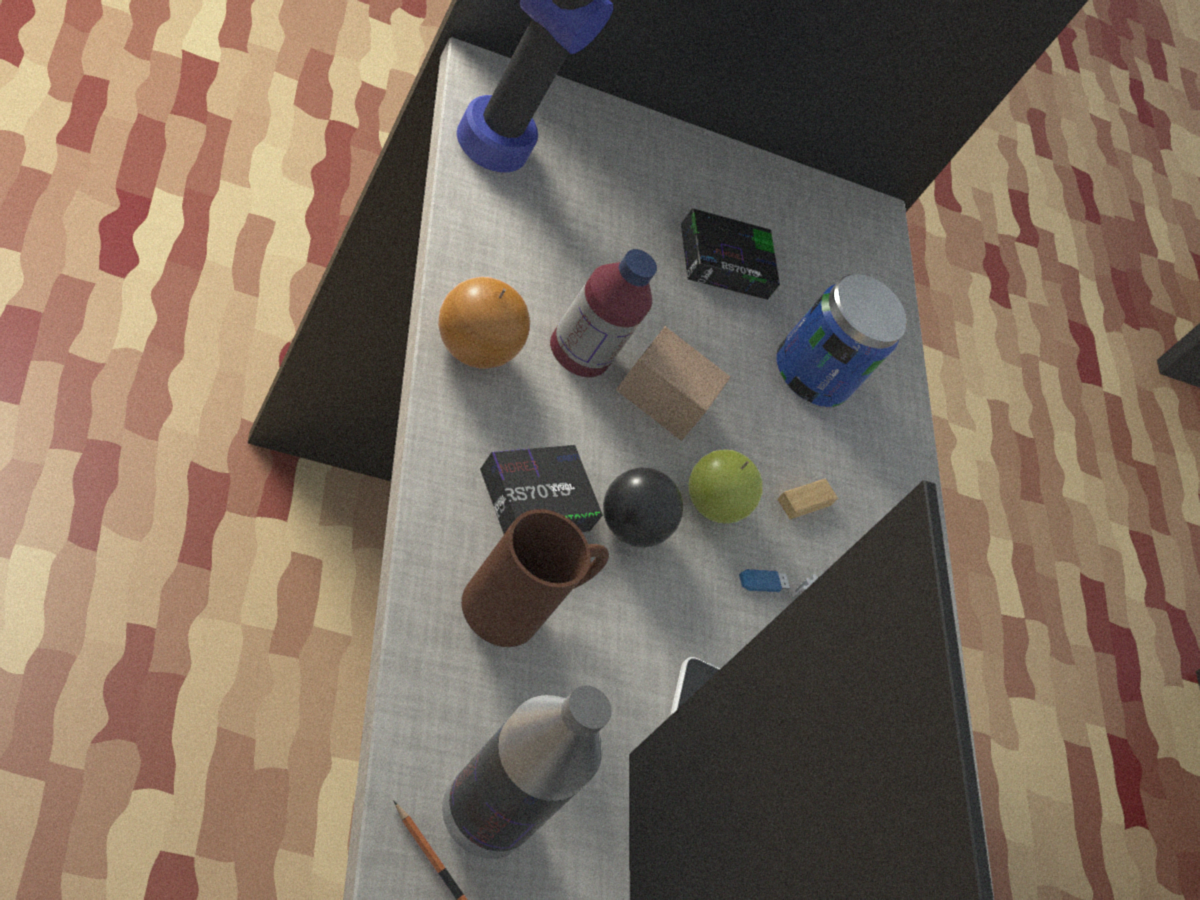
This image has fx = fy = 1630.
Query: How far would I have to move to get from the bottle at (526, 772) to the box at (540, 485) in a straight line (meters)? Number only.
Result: 0.3
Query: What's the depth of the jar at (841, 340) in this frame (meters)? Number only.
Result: 1.5
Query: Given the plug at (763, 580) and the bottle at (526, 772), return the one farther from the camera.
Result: plug
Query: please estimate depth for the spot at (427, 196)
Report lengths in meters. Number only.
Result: 1.5
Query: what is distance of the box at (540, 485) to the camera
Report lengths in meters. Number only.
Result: 1.3
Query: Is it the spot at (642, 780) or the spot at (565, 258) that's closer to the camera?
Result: spot at (642, 780)
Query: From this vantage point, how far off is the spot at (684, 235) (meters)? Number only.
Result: 1.6
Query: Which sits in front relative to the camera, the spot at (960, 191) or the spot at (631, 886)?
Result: spot at (631, 886)
